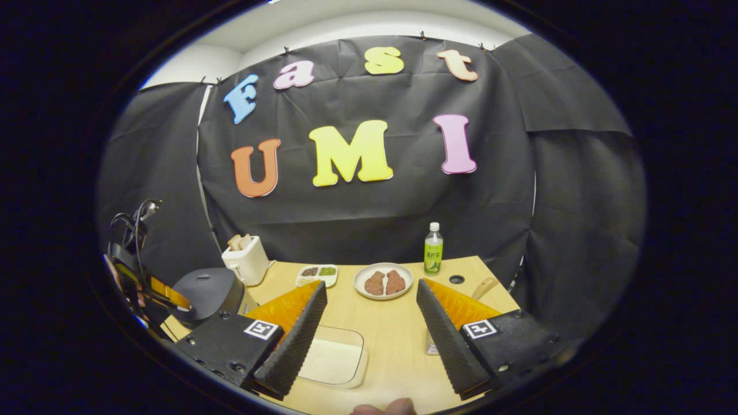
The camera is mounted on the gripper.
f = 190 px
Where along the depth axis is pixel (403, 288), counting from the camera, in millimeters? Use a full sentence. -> Pixel (403, 288) is at a depth of 526 mm.
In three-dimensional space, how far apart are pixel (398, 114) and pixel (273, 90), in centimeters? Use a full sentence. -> Between pixel (398, 114) and pixel (273, 90), the distance is 69.1 cm.
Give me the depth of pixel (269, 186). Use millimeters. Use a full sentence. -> Relative to the camera, pixel (269, 186) sits at a depth of 786 mm.
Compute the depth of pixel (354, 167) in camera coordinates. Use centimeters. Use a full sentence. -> In this image, the depth of pixel (354, 167) is roughly 77.3 cm.
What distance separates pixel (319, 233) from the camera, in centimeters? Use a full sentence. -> From where the picture was taken, pixel (319, 233) is about 82.2 cm away.
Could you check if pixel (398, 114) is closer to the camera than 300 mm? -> no
